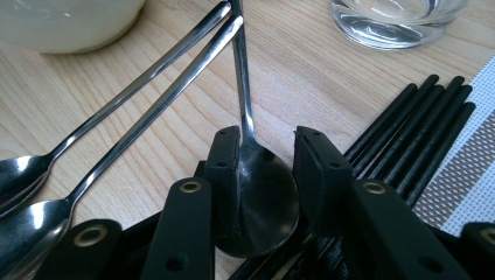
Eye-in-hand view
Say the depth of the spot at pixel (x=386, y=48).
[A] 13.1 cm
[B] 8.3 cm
[A] 13.1 cm
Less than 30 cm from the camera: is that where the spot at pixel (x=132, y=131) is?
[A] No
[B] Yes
[B] Yes
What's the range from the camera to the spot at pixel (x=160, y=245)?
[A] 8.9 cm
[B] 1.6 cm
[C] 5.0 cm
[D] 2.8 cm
[C] 5.0 cm
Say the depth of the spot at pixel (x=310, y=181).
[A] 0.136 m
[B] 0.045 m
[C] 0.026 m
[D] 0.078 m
[D] 0.078 m
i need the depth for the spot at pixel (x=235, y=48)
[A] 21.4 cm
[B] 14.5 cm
[B] 14.5 cm
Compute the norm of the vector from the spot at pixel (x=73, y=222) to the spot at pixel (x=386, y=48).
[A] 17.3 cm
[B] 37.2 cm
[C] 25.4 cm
[A] 17.3 cm
